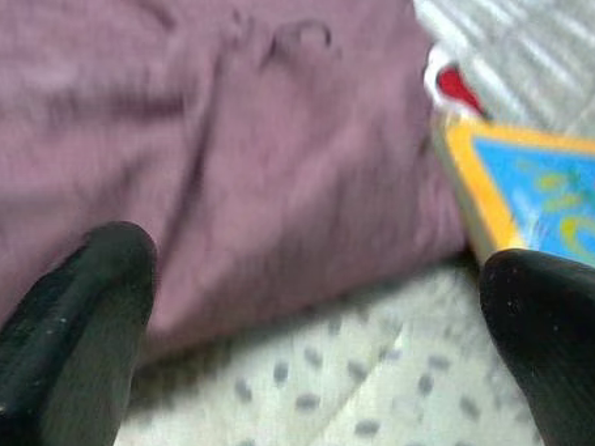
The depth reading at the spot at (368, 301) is 21.0 centimetres.
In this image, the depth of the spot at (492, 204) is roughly 23.1 centimetres.
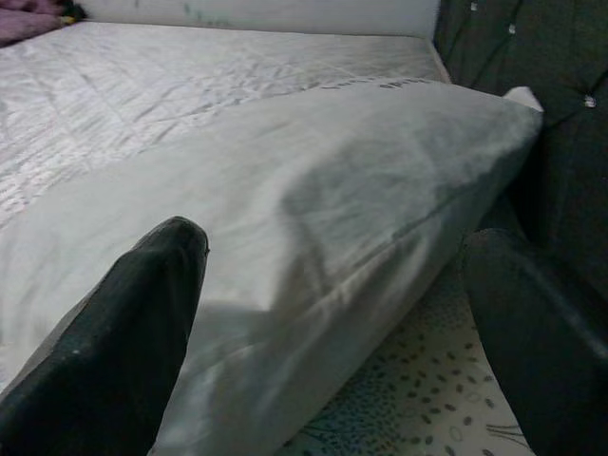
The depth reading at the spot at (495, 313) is 8.5 centimetres.
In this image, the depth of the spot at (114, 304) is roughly 6.2 centimetres.
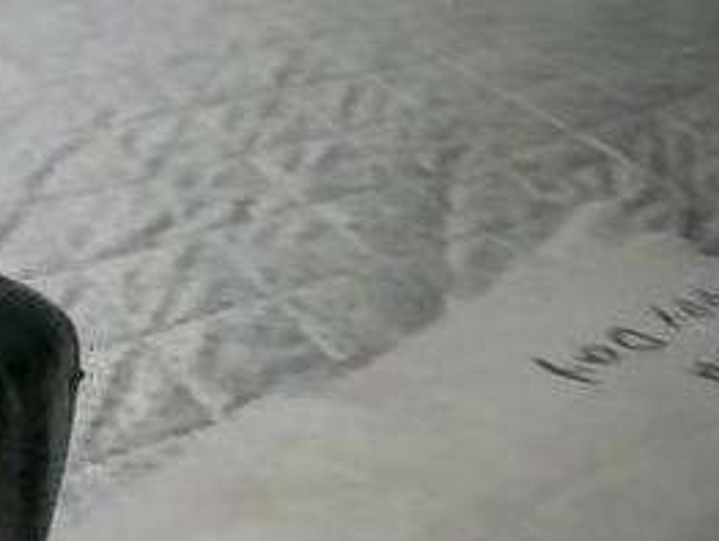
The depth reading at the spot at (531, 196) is 90.5 centimetres.
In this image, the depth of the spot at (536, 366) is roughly 47.1 centimetres.
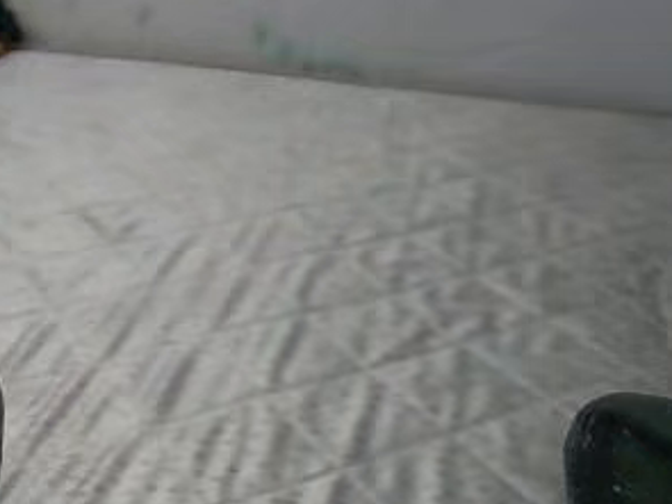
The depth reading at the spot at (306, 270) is 87.2 centimetres.
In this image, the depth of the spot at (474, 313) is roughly 82.8 centimetres.
